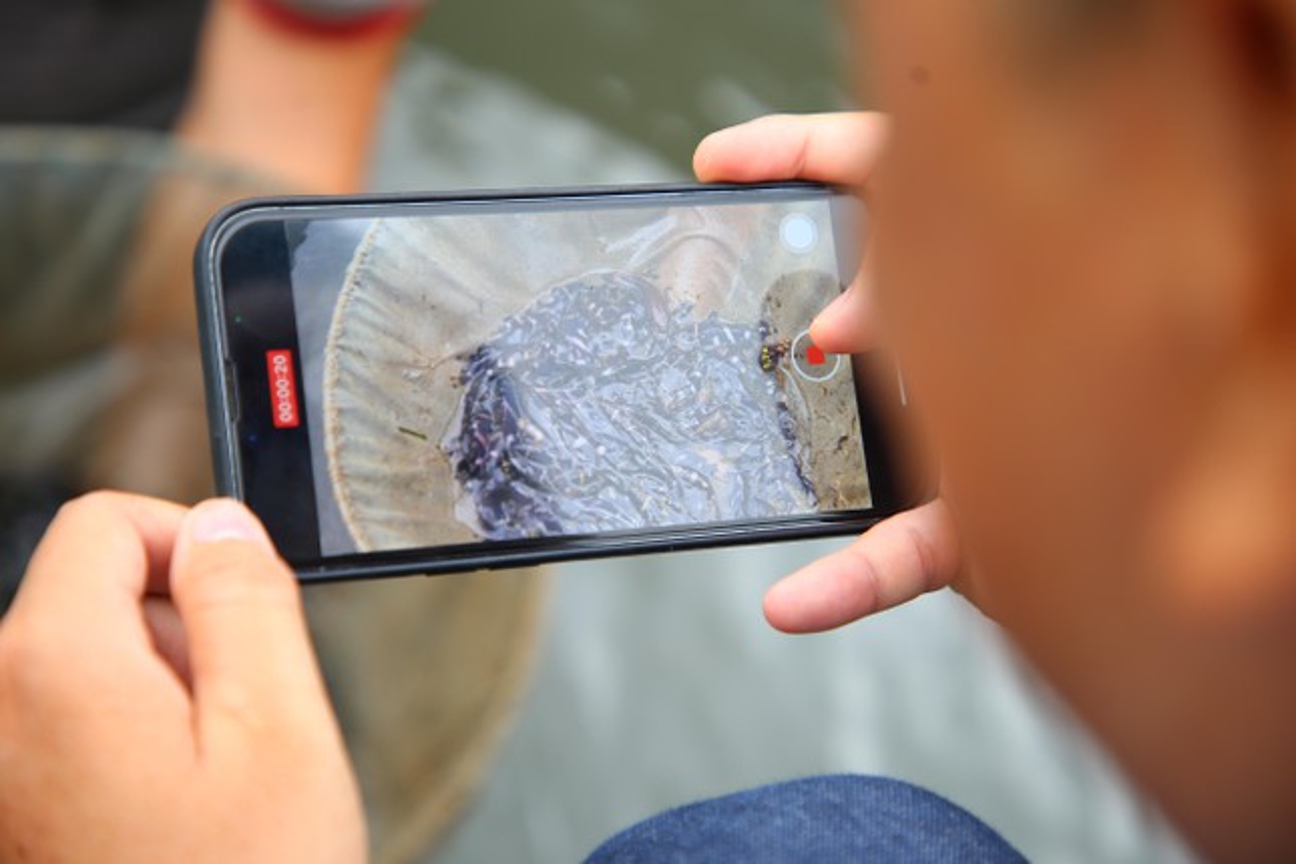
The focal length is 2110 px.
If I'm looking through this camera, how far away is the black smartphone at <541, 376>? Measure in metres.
0.438 metres
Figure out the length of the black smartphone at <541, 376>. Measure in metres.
0.142 metres
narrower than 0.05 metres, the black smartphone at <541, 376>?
no
